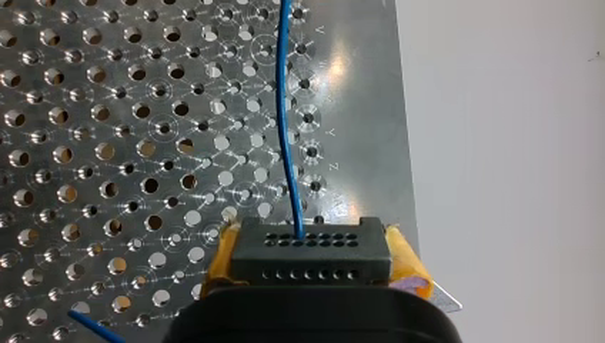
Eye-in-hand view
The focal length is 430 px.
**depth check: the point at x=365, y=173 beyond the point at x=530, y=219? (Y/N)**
N

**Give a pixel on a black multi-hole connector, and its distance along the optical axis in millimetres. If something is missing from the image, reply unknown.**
x=310, y=242, 115 millimeters

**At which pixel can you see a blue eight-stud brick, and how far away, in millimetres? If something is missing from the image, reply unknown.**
unknown

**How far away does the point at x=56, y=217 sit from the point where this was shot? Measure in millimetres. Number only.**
219

